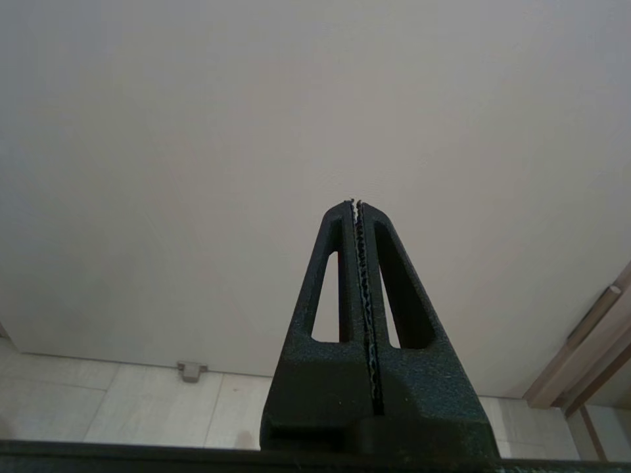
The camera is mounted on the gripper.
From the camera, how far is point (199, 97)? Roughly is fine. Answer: Roughly 43 centimetres from the viewpoint.
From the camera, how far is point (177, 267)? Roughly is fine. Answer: Roughly 60 centimetres from the viewpoint.
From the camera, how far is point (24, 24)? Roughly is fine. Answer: Roughly 40 centimetres from the viewpoint.
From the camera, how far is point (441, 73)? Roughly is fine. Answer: Roughly 40 centimetres from the viewpoint.
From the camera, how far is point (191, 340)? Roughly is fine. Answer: Roughly 72 centimetres from the viewpoint.
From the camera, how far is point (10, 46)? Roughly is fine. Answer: Roughly 41 centimetres from the viewpoint.
